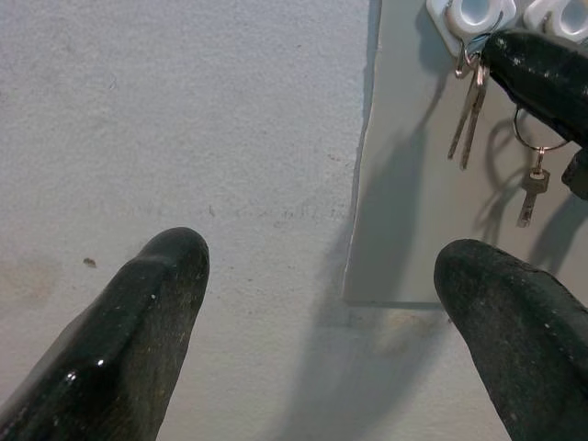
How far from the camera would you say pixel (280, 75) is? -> Close to 0.228 m.
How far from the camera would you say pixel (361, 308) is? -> Close to 0.299 m.
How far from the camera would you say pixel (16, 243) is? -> Close to 0.266 m.
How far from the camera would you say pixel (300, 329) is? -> Close to 0.305 m.
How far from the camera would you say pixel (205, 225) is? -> Close to 0.265 m.
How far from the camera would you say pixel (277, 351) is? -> Close to 0.312 m.
